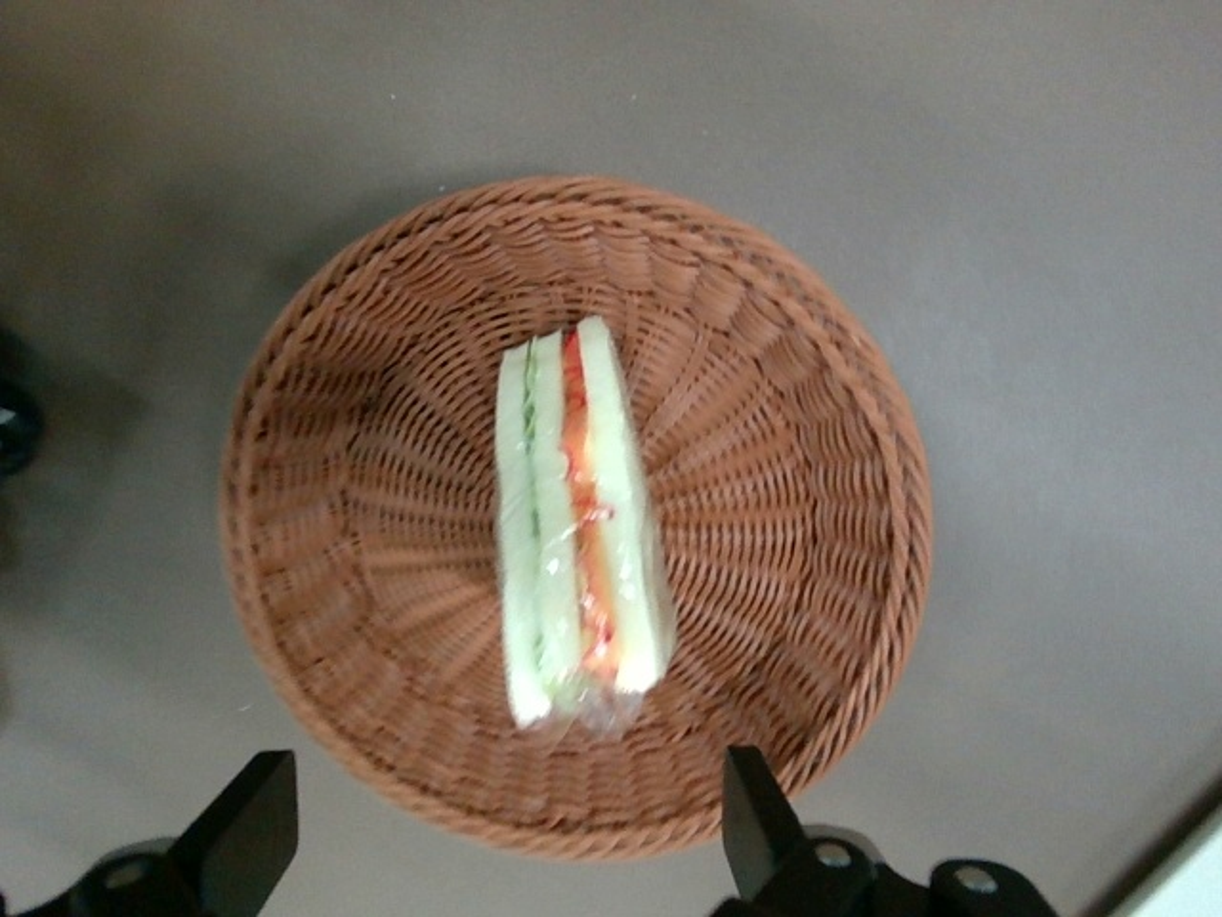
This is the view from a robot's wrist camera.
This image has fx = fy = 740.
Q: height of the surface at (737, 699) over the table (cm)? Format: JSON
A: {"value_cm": 1.9}
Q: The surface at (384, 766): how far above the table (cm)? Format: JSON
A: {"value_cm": 5.0}
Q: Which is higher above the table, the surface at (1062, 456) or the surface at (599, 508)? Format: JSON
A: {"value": "surface at (599, 508)"}
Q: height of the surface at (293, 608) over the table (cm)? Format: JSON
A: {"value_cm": 4.1}
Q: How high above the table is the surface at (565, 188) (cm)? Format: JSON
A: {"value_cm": 5.5}
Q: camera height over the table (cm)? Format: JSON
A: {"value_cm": 33.6}
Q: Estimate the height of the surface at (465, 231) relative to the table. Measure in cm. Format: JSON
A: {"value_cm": 5.0}
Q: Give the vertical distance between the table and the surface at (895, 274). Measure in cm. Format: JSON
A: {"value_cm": 0.0}
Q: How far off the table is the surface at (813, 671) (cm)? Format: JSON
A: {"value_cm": 3.5}
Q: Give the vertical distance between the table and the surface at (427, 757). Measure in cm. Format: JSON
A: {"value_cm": 4.0}
